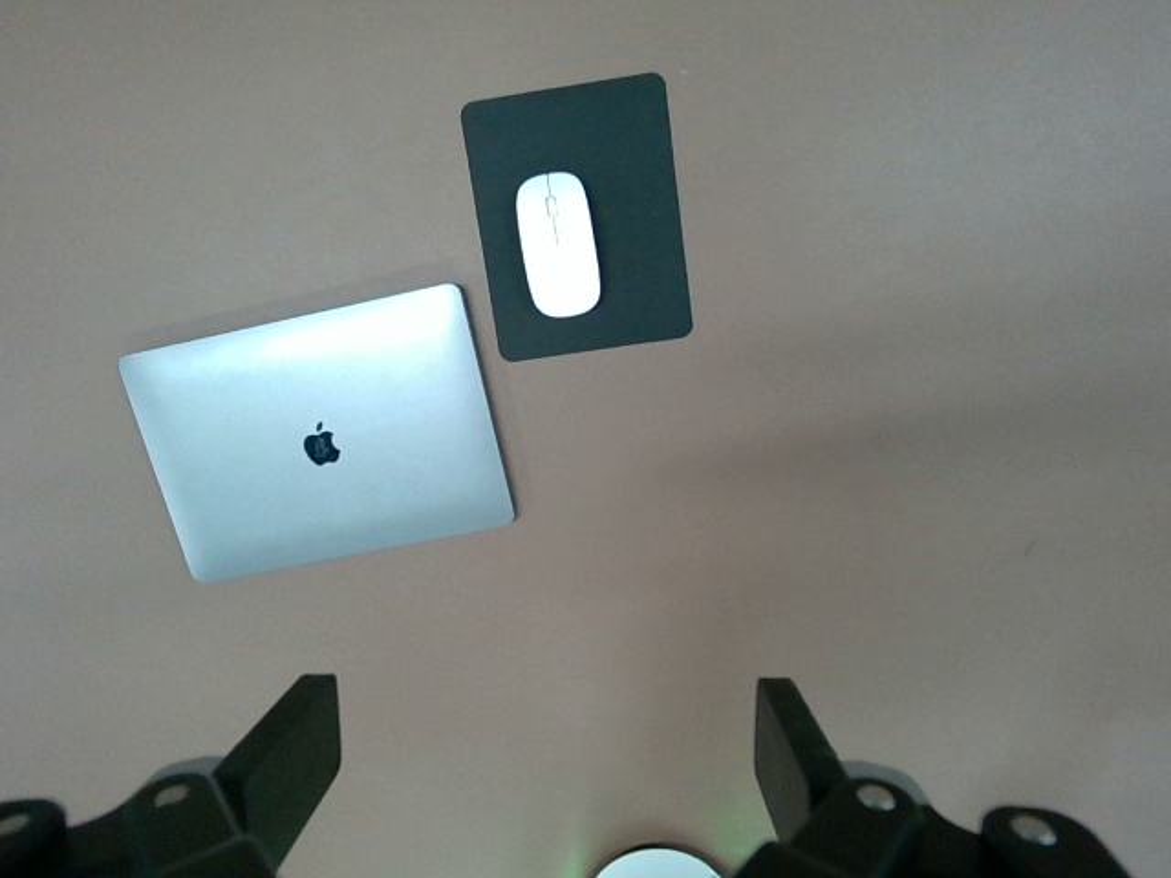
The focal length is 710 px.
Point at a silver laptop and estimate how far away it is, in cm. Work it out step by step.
Position in the image: (332, 434)
Edges: (157, 475), (486, 401)
Apparent size = √((486 - 157)² + (475 - 401)²) = 337 px
Physical size ≈ 30.2 cm
Depth = focal length · physical size / apparent size = 710 · 30.2 / 337 = 63.6 cm
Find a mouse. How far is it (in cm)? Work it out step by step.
Position in the image: (555, 224)
Edges: (547, 172), (569, 317)
Apparent size = √((569 - 547)² + (317 - 172)²) = 147 px
Physical size ≈ 11.5 cm
Depth = focal length · physical size / apparent size = 710 · 11.5 / 147 = 55.5 cm
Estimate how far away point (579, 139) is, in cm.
56.6
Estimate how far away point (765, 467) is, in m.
0.622
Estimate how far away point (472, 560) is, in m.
0.644
